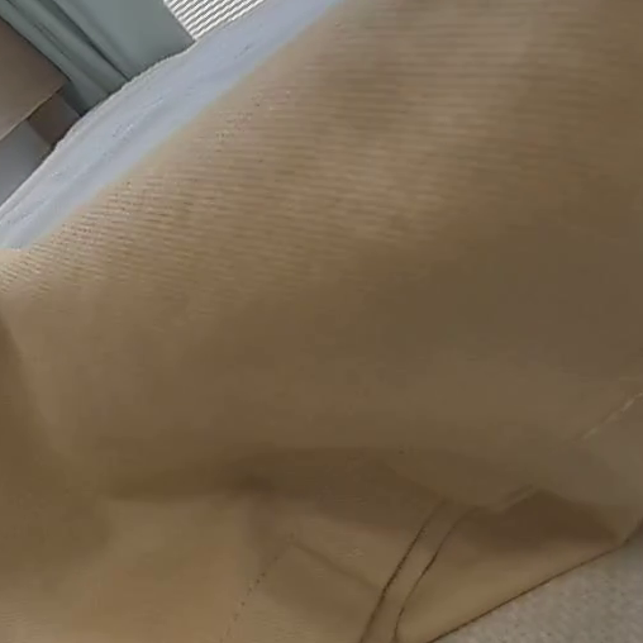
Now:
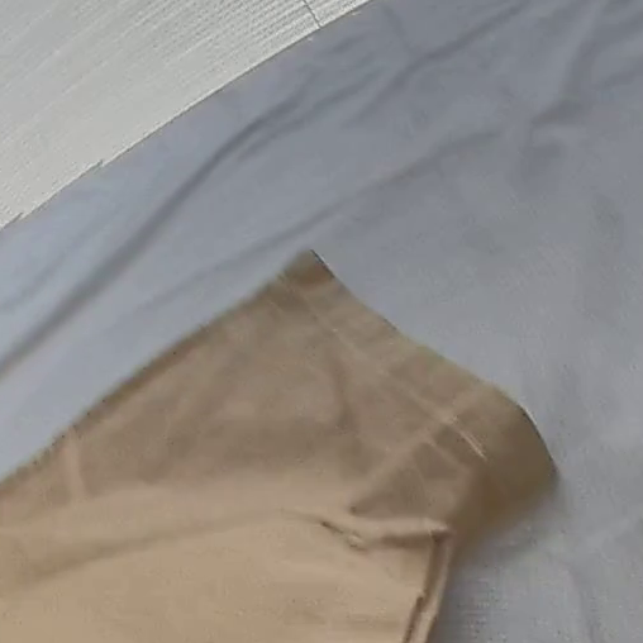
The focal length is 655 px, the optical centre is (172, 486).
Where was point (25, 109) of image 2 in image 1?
out of view
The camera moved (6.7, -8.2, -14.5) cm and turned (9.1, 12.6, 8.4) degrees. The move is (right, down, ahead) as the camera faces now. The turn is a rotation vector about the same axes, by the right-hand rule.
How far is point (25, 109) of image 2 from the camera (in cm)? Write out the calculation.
Same point in image 1: out of view, so can't triangulate
Estimated depth ~ 113.6 cm
